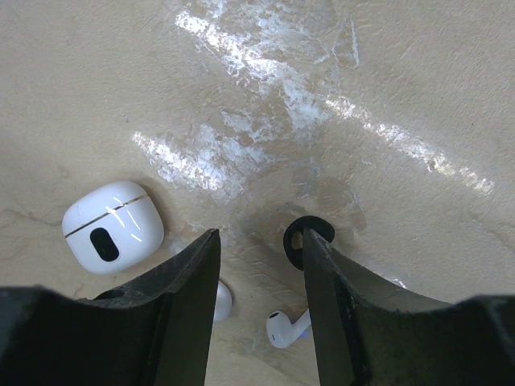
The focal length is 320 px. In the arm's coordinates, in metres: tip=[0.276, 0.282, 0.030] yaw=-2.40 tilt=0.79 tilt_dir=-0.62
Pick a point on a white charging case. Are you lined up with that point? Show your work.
White charging case: at (113, 229)
Where the gripper would land, going straight down: (268, 227)
Gap right in the image ~ -0.076 m
Gap up in the image ~ 0.000 m
Image right, in the arm's axes = (cos(yaw), sin(yaw)) = (cos(-2.40), sin(-2.40)) = (-0.737, -0.675)
Image up, in the arm's axes = (-sin(yaw), cos(yaw)) = (0.675, -0.737)
Move = gap right * image right + gap up * image up = -0.076 * (-0.737, -0.675) + 0.000 * (0.675, -0.737) = (0.056, 0.051) m
Goal = tip + move = (0.276, 0.282) + (0.056, 0.051) = (0.332, 0.333) m
Distance to move = sqrt(0.056**2 + 0.051**2) = 0.076 m
Lined up (within 0.02 m)? 0.076 >= 0.02, so no
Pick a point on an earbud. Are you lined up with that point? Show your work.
Earbud: at (283, 333)
Where the gripper would land, going straight down: (268, 227)
Gap right in the image ~ 0.009 m
Gap up in the image ~ -0.054 m
Image right, in the arm's axes = (cos(yaw), sin(yaw)) = (cos(-2.40), sin(-2.40)) = (-0.737, -0.675)
Image up, in the arm's axes = (-sin(yaw), cos(yaw)) = (0.675, -0.737)
Move = gap right * image right + gap up * image up = 0.009 * (-0.737, -0.675) + (-0.054) * (0.675, -0.737) = (-0.043, 0.034) m
Goal = tip + move = (0.276, 0.282) + (-0.043, 0.034) = (0.233, 0.316) m
Distance to move = sqrt((-0.043)**2 + 0.034**2) = 0.055 m
Lined up (within 0.02 m)? 0.055 >= 0.02, so no
